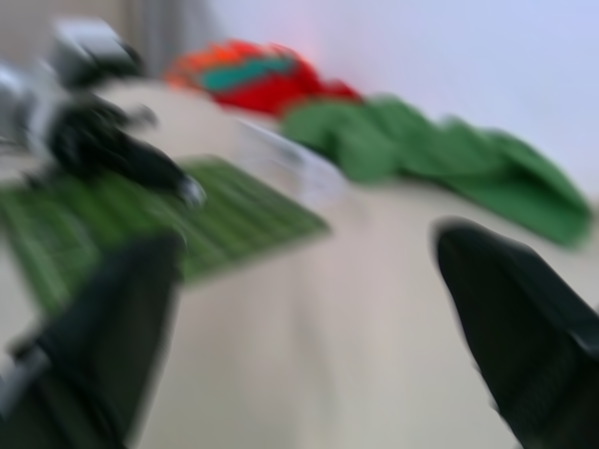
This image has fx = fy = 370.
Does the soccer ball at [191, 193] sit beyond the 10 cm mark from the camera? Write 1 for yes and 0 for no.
1

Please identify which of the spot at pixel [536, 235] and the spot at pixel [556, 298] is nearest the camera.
The spot at pixel [556, 298]

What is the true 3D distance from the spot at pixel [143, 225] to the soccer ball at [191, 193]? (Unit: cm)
4.6 cm

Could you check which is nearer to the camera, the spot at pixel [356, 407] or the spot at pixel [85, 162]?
The spot at pixel [356, 407]

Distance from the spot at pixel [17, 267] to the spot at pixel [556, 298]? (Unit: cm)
28.0 cm

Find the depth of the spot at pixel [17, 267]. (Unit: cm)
23.2 cm

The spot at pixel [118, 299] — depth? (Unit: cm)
6.4 cm

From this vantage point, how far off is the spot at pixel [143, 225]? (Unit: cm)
29.8 cm

